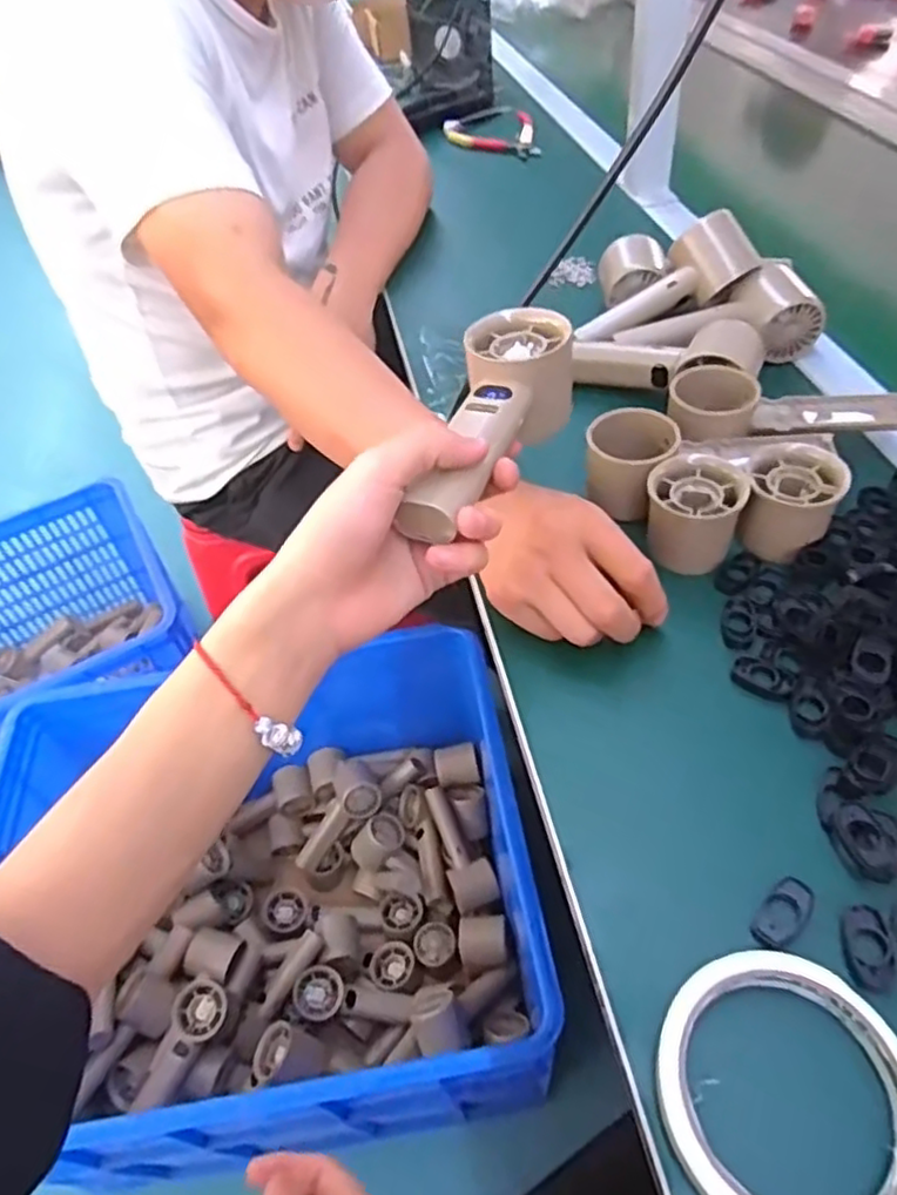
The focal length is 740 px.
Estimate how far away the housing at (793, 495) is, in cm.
46.1
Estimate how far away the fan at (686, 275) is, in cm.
60.4
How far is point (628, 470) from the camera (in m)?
0.46
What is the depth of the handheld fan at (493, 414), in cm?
38.4
